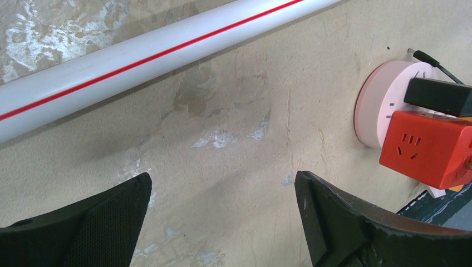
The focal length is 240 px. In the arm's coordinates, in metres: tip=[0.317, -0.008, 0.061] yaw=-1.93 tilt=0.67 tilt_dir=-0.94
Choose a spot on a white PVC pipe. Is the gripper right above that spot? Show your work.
White PVC pipe: at (53, 93)
Spot straight below the gripper: (203, 147)
Gap right in the image: about -0.085 m
Gap up in the image: about 0.051 m
Image right, in the arm's axes = (cos(yaw), sin(yaw)) = (cos(-1.93), sin(-1.93)) = (-0.352, -0.936)
Image up, in the arm's axes = (-sin(yaw), cos(yaw)) = (0.936, -0.352)
Move = gap right * image right + gap up * image up = -0.085 * (-0.352, -0.936) + 0.051 * (0.936, -0.352) = (0.078, 0.062) m
New position = tip + move = (0.317, -0.008) + (0.078, 0.062) = (0.395, 0.054) m
Distance to move = sqrt(0.078^2 + 0.062^2) = 0.100 m
Lined up (within 0.02 m)? 0.100 >= 0.02, so no
